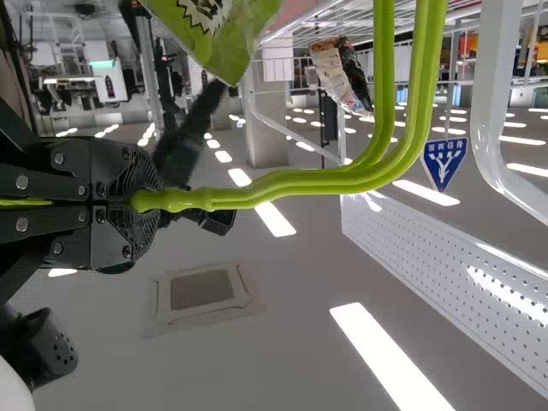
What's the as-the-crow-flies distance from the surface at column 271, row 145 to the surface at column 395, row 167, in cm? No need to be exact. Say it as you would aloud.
Five hundred ninety-five centimetres

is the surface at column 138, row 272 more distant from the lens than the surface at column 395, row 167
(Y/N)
Y

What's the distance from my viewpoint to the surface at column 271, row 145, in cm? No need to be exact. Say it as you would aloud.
Six hundred one centimetres

